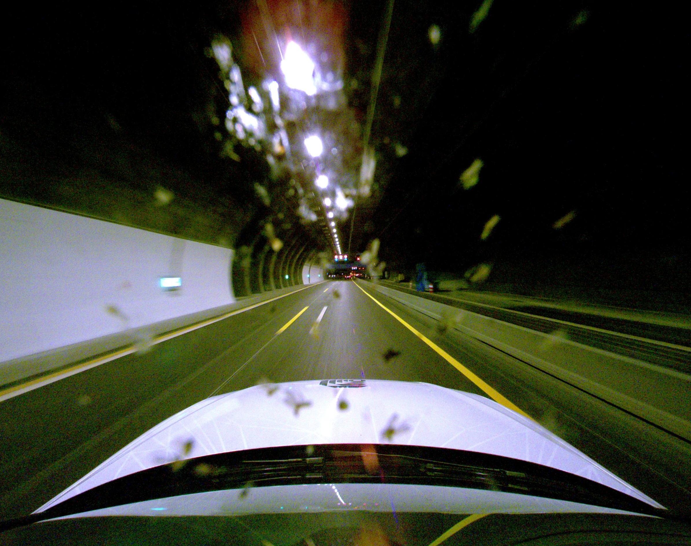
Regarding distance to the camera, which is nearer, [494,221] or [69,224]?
[69,224]

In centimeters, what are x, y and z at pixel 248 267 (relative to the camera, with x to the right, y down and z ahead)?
(-664, -36, 1890)

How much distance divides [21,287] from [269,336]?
5015mm

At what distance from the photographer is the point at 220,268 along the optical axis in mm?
14648

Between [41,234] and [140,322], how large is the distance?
3.53 m

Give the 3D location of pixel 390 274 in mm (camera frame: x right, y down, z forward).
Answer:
(10185, 394, 65137)

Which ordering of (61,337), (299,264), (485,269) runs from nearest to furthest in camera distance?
(61,337) → (485,269) → (299,264)

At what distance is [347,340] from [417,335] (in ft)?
5.73

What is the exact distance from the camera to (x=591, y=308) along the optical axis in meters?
10.6

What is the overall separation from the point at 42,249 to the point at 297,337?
5.80 m

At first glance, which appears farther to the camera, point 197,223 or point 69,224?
point 197,223

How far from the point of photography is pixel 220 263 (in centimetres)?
1460

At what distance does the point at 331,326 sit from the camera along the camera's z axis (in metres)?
8.31

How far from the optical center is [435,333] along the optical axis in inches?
280

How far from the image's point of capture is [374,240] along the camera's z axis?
50.3 meters

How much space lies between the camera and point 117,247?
25.7 feet

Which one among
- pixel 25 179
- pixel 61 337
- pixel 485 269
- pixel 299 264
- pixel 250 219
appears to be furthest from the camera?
pixel 299 264

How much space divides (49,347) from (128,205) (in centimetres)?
396

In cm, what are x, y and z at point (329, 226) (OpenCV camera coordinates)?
(-198, -547, 3385)

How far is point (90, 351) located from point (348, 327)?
5.69 metres

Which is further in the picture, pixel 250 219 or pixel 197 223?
pixel 250 219

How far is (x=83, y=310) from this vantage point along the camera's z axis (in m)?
6.76

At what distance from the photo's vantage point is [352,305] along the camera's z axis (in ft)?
45.2
